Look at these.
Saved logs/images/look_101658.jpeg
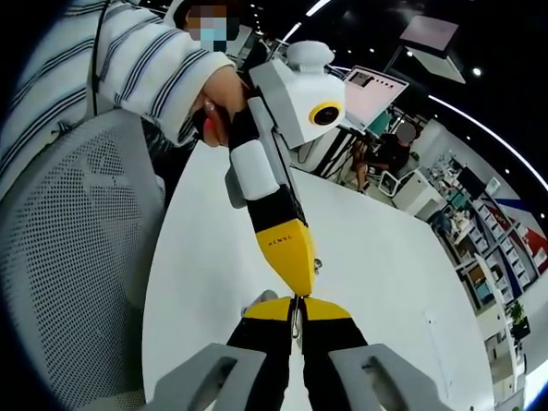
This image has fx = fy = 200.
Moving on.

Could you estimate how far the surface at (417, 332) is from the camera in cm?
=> 28.0 centimeters
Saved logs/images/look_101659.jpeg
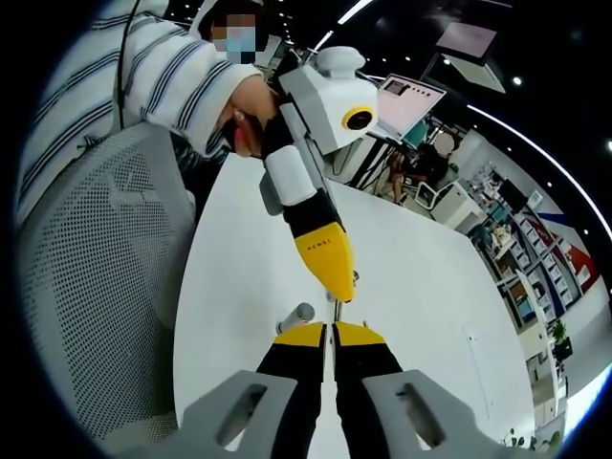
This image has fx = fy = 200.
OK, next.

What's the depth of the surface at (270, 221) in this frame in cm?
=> 33.6 centimeters
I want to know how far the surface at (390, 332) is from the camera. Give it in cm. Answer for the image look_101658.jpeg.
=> 26.1 centimeters
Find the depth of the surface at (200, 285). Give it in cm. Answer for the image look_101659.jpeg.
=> 20.9 centimeters
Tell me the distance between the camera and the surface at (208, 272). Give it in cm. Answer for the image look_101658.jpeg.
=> 23.4 centimeters
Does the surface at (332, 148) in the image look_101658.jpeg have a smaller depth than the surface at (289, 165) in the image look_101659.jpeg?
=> No
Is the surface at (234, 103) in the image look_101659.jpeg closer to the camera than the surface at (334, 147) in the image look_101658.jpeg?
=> Yes
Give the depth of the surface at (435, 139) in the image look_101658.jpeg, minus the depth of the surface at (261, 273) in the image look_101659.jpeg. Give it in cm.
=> 375.9 centimeters
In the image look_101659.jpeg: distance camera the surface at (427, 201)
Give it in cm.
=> 214.2 centimeters
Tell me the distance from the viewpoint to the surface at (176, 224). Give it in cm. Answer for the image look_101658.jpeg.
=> 26.3 centimeters
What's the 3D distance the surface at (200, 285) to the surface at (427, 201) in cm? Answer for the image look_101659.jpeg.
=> 244.9 centimeters
